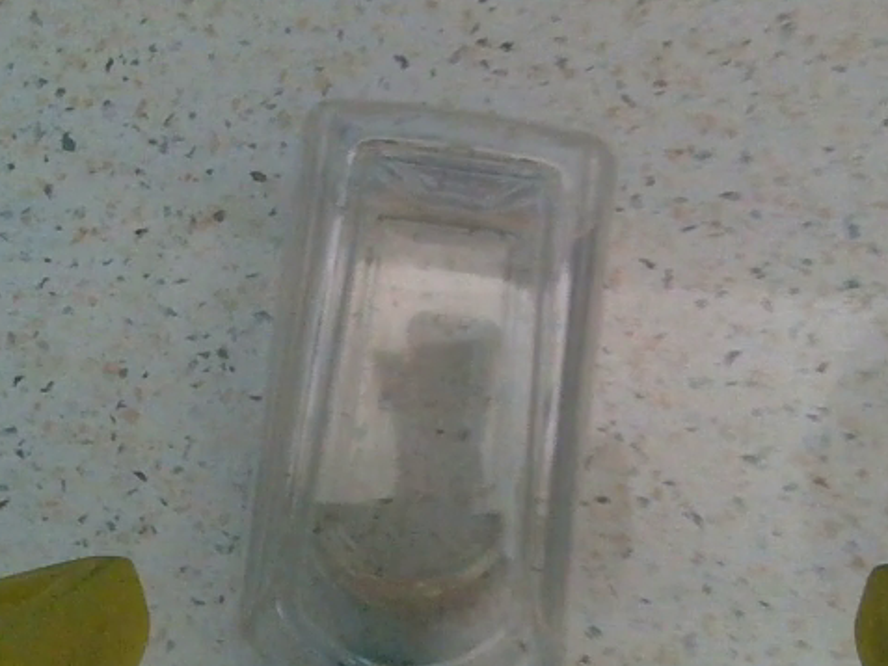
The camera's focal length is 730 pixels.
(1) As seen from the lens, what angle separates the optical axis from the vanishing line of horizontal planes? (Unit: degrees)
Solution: 87
